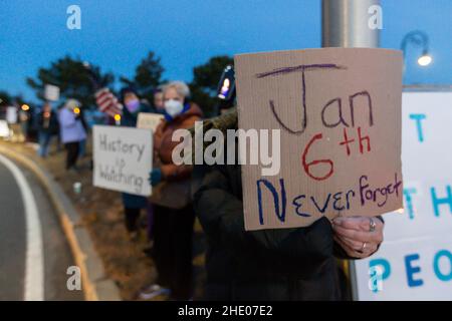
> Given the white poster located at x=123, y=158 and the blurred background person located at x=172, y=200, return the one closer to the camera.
It looks like the blurred background person is nearer.
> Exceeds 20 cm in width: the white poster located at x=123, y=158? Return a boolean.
true
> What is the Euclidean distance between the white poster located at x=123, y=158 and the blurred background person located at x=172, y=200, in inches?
About 37.7 in, straight-line.
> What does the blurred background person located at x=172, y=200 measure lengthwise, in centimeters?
169.6 cm, roughly.
